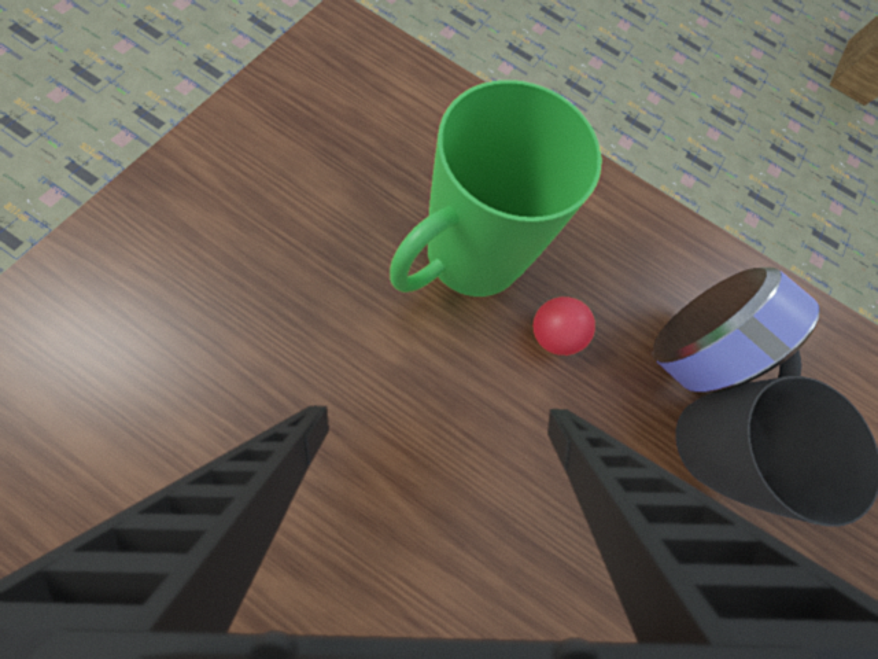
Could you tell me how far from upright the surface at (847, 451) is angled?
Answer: 1 degree
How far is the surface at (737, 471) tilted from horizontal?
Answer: 89 degrees
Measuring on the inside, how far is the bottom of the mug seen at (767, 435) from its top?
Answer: 57 mm
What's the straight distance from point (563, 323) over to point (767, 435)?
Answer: 174 mm
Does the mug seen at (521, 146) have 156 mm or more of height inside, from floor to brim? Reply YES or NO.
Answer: NO
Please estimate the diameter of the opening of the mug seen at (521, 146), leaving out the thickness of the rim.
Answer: 77 mm
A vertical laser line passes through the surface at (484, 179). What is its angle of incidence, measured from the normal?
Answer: 88 degrees
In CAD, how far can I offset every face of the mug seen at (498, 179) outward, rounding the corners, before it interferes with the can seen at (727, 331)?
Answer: 102 mm
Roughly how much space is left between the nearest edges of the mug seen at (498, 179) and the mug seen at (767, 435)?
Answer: 143 mm
